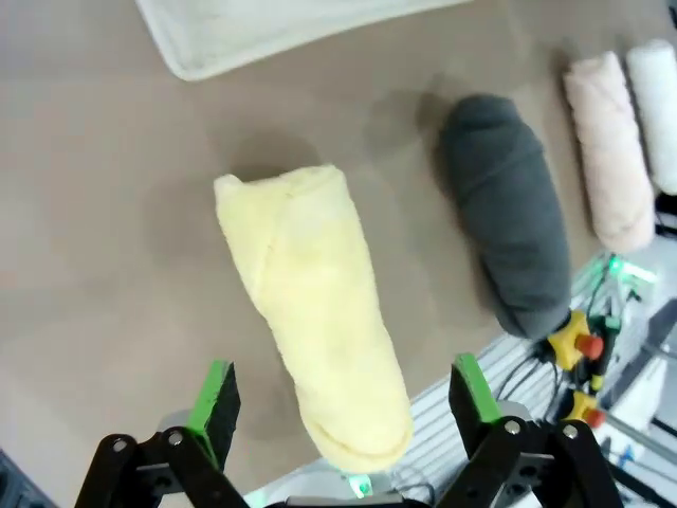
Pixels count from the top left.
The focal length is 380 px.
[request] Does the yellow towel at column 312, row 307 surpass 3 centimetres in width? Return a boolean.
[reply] True
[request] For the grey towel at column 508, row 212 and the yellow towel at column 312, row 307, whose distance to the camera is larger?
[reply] The grey towel
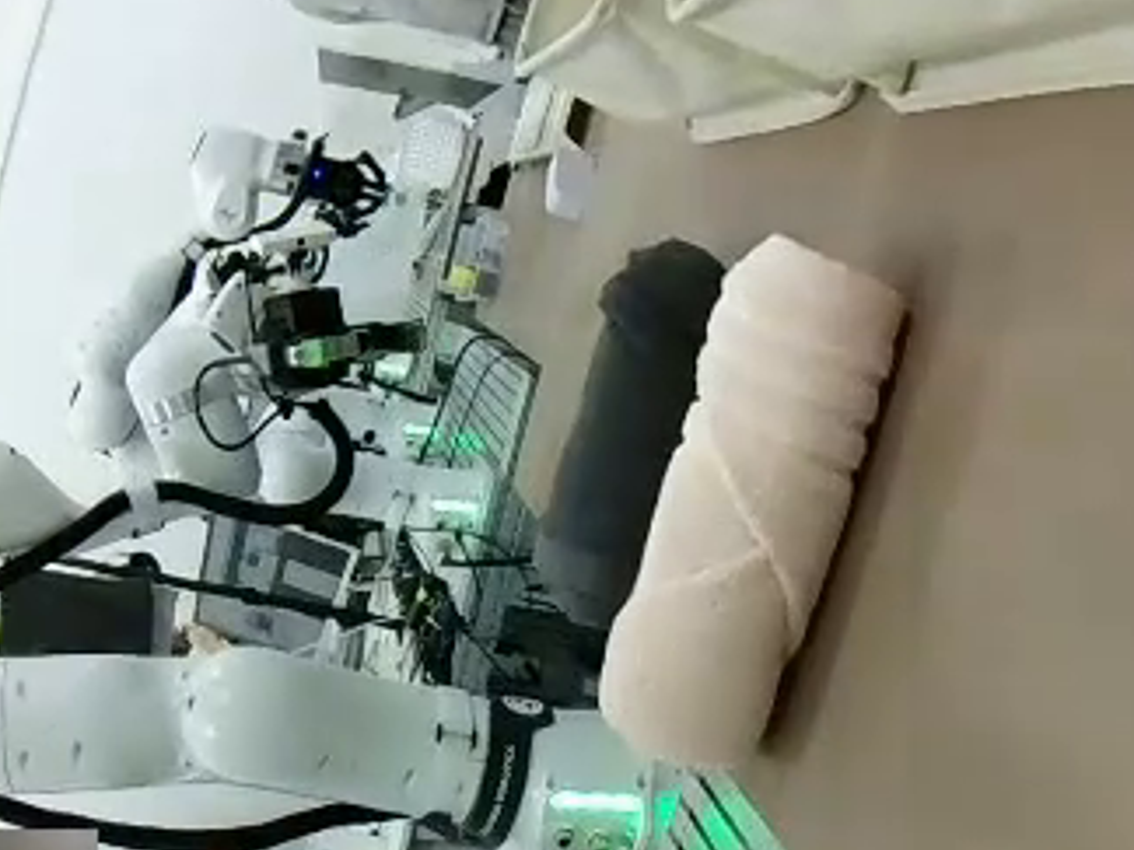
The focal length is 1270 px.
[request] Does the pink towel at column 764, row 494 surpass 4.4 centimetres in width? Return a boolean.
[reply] True
